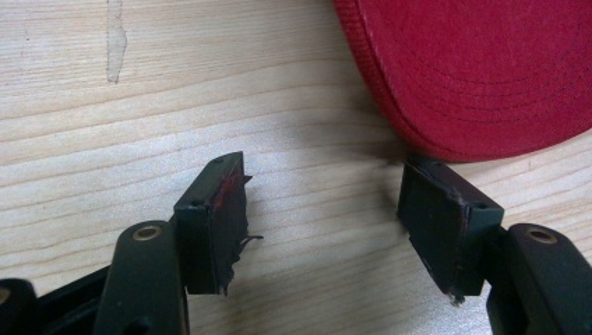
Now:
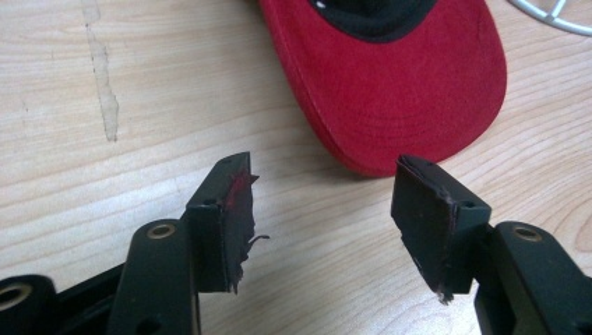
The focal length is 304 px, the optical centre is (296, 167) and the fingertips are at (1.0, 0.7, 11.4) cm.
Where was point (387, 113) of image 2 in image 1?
[468, 74]
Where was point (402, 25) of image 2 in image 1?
out of view
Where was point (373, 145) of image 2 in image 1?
[444, 115]
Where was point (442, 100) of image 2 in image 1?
[551, 65]
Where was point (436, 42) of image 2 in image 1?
out of view
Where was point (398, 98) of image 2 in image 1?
[486, 55]
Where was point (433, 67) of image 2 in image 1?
[542, 17]
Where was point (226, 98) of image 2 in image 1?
[255, 43]
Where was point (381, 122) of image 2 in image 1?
[459, 84]
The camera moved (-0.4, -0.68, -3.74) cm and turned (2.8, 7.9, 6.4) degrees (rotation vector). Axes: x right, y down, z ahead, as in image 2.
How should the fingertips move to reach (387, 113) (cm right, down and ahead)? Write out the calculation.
Match in image 1: (468, 74)
Lens distortion: small
Without the rotation = (468, 74) rotated by (-2.8, -7.9, -6.4) degrees = (405, 80)
Parallax in y = 80 - 113 = -33 px
Pixels from centre = 80 - 167 = -87 px
Depth = (focal length * move down - pixels from centre * move ahead) / parallax = (304 * (-0.68) - (-87) * (-3.74)) / (-33) = (-206.72 - 325.38) / (-33) = -532.1 / (-33) = 16.1 cm
Right of the camera = (x - centre x) * depth / focal length = (387 - 296) * 16.1 / 304 = 4.8 cm
Down from the camera = (y - centre y) * depth / focal length = (113 - 167) * 16.1 / 304 = -2.9 cm
From the fingertips = (right, down, depth) - fingertips = (4.8, -2.9, 16.1) - (1.0, 0.7, 11.4) = (3.8, -3.6, 4.7) cm
Would the fingertips close on that exact spot? no
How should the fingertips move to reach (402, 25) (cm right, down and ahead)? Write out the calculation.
Match in image 1: out of view, so can't triangulate
Depth by eye: about 18.4 cm
Right of the camera = (x - centre x) * depth / focal length = (402 - 296) * 18.4 / 304 = 6.4 cm
Down from the camera = (y - centre y) * depth / focal length = (25 - 167) * 18.4 / 304 = -8.6 cm
From the fingertips = (right, down, depth) - fingertips = (6.4, -8.6, 18.4) - (1.0, 0.7, 11.4) = (5.4, -9.3, 7.0) cm
Would the fingertips close on that exact spot? no
